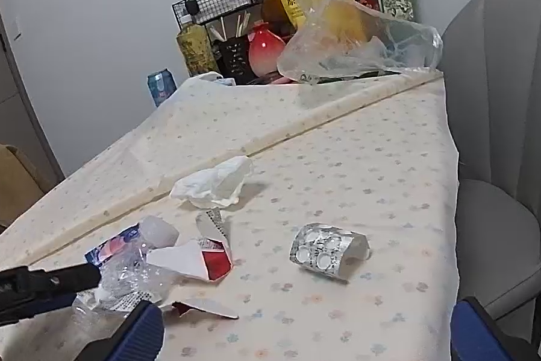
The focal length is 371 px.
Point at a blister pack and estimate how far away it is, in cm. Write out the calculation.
Location: (327, 250)
Edges: (293, 240), (363, 261)
Span in pixels = √((363 - 293)² + (261 - 240)²) = 73 px
Real span ≈ 5.0 cm
Depth = focal length × real span / span in pixels = 371 × 5.0 / 73 = 25.4 cm
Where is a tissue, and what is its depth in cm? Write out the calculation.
Location: (214, 183)
Edges: (207, 168), (222, 209)
Span in pixels = √((222 - 207)² + (209 - 168)²) = 44 px
Real span ≈ 4.4 cm
Depth = focal length × real span / span in pixels = 371 × 4.4 / 44 = 37.1 cm
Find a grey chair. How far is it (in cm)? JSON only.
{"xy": [527, 118], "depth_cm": 64.4}
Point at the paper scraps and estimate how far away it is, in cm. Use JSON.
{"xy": [195, 257], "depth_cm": 25.9}
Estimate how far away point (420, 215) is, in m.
0.276
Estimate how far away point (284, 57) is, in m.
0.510
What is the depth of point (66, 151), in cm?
167.1
